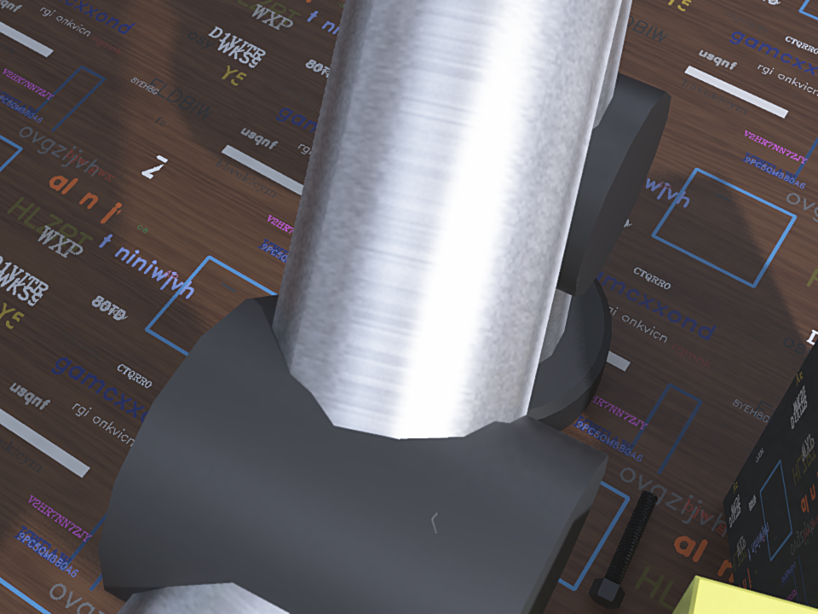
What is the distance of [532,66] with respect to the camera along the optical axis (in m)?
0.258

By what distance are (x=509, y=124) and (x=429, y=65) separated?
21 mm

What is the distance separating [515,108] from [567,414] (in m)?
0.318

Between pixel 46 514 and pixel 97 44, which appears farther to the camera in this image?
pixel 97 44

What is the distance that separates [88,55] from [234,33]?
8.4 centimetres

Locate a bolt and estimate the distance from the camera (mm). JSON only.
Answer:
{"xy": [630, 540], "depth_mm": 540}

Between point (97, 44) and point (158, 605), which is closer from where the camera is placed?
point (158, 605)

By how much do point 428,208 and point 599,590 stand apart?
31.5 centimetres

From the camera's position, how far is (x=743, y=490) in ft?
1.714

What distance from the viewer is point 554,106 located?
0.860 ft

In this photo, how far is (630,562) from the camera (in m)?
0.539

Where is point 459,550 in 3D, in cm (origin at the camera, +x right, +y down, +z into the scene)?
(1.0, 4.8, 24.3)

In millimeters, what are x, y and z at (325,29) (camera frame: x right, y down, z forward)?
(-48, -159, 705)

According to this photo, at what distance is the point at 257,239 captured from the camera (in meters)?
0.632

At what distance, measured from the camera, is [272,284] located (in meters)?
0.619

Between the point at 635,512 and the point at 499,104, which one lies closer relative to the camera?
the point at 499,104

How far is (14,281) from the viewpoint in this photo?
2.035 ft

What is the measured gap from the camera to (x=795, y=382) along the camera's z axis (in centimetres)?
45.0
